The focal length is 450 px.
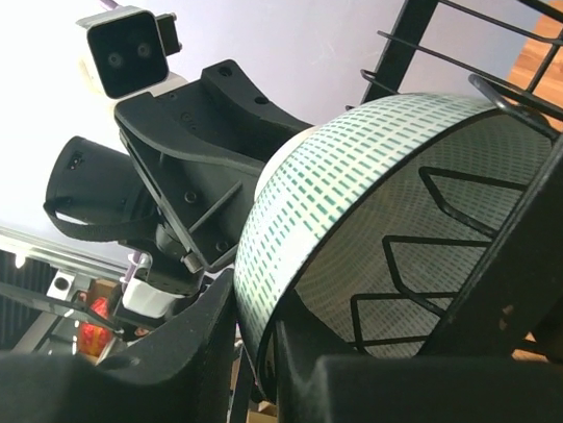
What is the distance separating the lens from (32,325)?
4274 mm

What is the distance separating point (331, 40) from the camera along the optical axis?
0.68 meters

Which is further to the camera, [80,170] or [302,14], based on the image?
[302,14]

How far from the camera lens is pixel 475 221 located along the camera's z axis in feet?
0.52

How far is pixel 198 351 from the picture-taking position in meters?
0.08

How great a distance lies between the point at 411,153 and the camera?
0.10m

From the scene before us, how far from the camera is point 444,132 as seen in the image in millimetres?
107

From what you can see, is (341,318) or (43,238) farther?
(43,238)

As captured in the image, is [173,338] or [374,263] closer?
[173,338]

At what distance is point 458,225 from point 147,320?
0.48 meters

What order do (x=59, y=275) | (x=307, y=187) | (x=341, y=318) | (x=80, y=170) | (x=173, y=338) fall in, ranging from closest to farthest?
(x=173, y=338) < (x=307, y=187) < (x=341, y=318) < (x=80, y=170) < (x=59, y=275)

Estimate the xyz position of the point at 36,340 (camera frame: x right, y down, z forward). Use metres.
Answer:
(-2.406, 1.266, 4.311)

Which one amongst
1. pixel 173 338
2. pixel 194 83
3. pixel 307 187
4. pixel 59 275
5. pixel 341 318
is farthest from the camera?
pixel 59 275

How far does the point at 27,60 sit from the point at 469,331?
0.80 metres

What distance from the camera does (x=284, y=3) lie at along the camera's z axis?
2.162 feet

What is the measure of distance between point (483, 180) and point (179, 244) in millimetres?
224

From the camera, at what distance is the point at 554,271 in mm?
87

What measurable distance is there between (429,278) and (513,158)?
0.202ft

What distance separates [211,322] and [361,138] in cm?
5.9

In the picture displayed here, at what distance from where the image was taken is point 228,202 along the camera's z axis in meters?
0.21

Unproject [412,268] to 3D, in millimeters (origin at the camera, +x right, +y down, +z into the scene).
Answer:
(52, 23, 179)

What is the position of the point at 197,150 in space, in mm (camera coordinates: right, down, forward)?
(-39, -28, 204)

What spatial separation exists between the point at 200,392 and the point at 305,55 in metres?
0.68
